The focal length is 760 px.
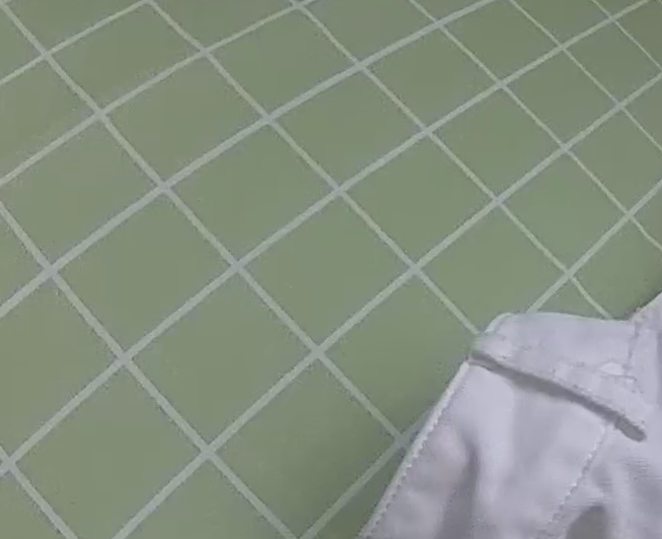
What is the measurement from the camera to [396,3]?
0.310 m

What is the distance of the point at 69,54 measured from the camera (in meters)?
0.264

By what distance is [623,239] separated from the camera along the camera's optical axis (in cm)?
28.6

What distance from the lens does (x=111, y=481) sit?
8.05 inches

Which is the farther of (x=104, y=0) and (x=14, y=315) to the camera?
(x=104, y=0)

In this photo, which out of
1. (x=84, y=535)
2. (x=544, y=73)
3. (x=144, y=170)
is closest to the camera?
(x=84, y=535)

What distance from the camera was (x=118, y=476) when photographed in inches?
8.10

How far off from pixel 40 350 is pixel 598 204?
0.702 ft

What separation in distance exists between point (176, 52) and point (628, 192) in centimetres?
18.9

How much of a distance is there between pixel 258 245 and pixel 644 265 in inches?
5.98

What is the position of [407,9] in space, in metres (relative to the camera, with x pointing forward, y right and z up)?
(0.310, 0.028, 0.112)

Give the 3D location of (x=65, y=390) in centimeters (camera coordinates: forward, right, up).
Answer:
(21.3, -8.0, -3.2)

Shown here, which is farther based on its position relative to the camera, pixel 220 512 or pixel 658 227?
pixel 658 227

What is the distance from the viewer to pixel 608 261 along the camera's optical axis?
0.280 metres

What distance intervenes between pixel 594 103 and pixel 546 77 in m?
0.024

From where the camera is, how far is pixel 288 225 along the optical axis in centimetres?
25.3

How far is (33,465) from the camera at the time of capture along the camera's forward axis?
201 mm

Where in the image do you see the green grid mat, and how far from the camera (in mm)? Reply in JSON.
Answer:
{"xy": [80, 215], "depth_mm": 238}
